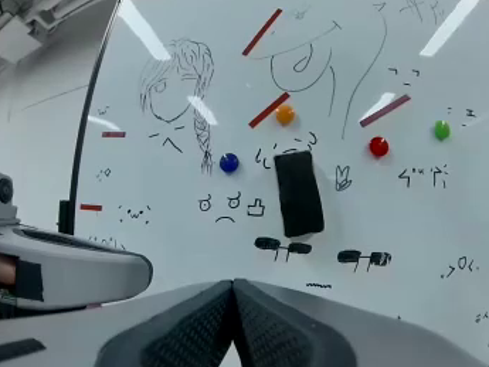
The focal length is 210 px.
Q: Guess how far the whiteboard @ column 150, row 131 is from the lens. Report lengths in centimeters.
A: 37.0 cm
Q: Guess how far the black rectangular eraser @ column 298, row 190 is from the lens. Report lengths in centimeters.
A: 27.2 cm
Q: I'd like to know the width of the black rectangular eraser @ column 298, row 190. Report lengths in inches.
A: 2.0 in
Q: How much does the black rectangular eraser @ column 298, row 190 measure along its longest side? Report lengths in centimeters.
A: 10.9 cm
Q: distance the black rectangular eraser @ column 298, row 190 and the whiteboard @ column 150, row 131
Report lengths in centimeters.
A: 27.4 cm
